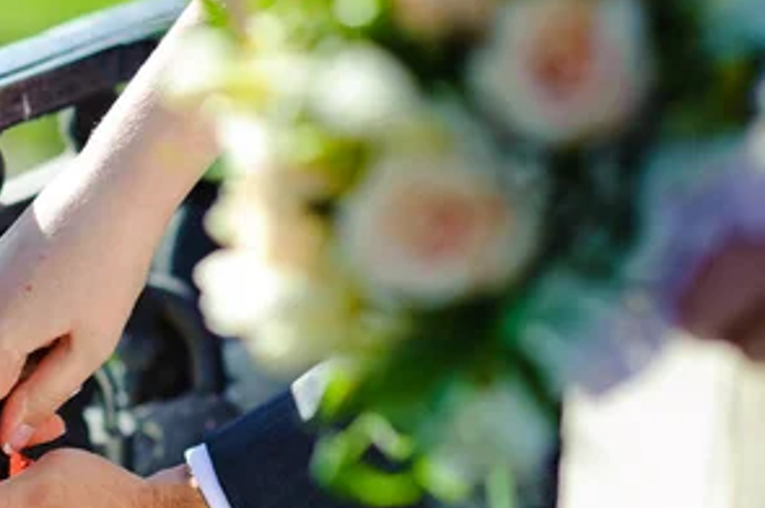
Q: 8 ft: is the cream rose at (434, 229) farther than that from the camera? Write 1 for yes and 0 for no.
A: 0
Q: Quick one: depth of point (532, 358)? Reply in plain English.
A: 4.2 ft, roughly.
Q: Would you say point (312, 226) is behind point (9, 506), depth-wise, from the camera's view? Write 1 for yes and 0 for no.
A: 0
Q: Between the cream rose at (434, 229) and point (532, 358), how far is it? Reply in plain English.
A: Close to 0.2 ft.
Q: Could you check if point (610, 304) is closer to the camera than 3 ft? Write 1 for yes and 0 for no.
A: 0
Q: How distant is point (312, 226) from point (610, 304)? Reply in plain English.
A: That's roughly 0.3 ft.
